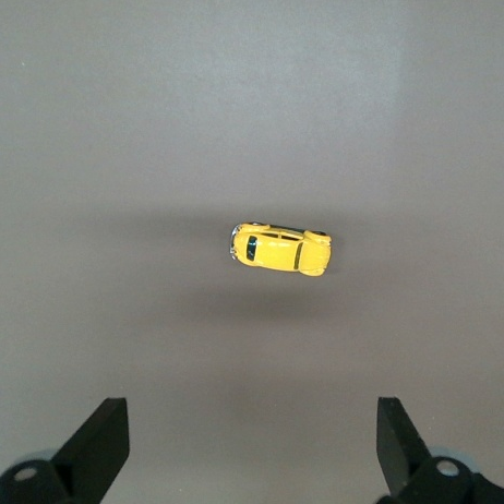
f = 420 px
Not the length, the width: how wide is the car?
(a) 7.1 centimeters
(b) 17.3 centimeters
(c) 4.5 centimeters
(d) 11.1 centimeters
c

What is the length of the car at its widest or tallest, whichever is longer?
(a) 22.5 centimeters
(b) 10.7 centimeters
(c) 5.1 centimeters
b

